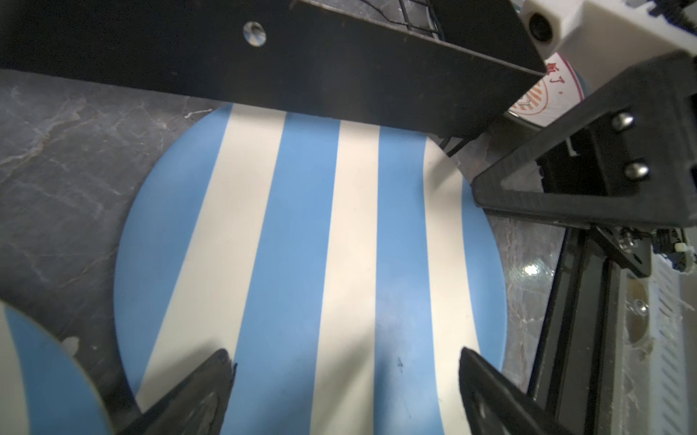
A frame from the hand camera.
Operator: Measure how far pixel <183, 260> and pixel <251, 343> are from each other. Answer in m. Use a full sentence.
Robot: The direct distance between pixel <183, 260> and pixel <251, 343> works out to 0.045 m.
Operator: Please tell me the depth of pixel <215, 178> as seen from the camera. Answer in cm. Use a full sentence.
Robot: The depth of pixel <215, 178> is 12.1 cm.
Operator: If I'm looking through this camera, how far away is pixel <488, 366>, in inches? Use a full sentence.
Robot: Along the camera's viewing axis, pixel <488, 366> is 3.1 in out.
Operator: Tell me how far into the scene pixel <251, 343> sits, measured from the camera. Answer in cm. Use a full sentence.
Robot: From the viewpoint of this photo, pixel <251, 343> is 10.4 cm away.
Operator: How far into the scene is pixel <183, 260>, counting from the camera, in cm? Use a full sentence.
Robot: Pixel <183, 260> lies at roughly 10.6 cm from the camera.
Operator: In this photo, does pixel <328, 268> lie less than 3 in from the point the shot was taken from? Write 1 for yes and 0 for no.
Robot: 0
